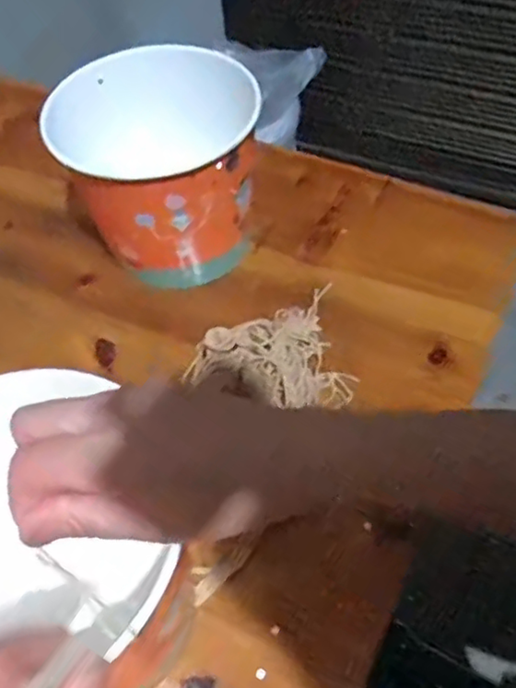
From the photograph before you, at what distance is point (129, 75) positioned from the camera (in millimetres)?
524

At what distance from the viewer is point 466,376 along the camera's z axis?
0.480 meters

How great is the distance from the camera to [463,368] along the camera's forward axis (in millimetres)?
482

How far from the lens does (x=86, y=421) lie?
257 mm

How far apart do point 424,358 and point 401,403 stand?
0.042m

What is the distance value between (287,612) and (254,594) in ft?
0.077

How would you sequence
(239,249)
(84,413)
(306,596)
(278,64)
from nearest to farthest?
(84,413) < (306,596) < (239,249) < (278,64)

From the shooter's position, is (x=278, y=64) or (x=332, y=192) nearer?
(x=332, y=192)

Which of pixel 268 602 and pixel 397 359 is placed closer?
pixel 268 602

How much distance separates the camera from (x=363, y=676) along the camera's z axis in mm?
351

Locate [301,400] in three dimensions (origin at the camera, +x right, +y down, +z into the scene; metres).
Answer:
(0.033, 0.042, 0.461)

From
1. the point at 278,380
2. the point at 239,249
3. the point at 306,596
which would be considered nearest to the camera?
the point at 306,596

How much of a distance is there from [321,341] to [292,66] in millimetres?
881

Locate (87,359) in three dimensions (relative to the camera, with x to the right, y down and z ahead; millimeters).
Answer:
(-139, 13, 518)

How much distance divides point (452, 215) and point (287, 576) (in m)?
0.372

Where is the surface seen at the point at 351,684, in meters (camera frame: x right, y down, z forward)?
(0.054, 0.194, 0.351)

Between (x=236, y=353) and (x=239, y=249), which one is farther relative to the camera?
(x=239, y=249)

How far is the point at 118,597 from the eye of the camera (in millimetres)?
390

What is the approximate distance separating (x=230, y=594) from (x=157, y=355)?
20.1 centimetres

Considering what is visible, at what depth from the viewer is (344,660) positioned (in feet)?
1.170

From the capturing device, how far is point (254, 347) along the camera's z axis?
0.466 m

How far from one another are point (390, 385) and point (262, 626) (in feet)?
0.652

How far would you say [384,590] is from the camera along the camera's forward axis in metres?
0.361
